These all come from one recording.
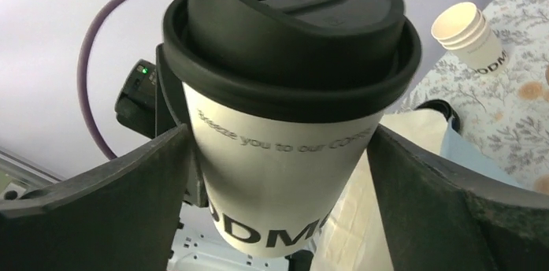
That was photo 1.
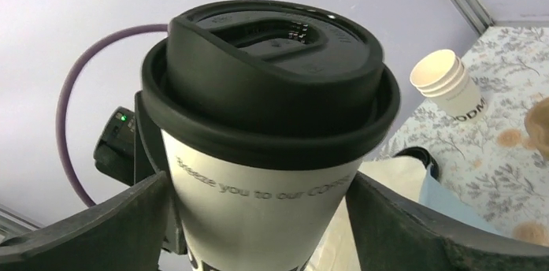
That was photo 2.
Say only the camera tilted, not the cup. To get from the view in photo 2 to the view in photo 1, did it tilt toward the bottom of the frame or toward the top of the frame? Toward the bottom of the frame.
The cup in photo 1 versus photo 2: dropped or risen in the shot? Risen.
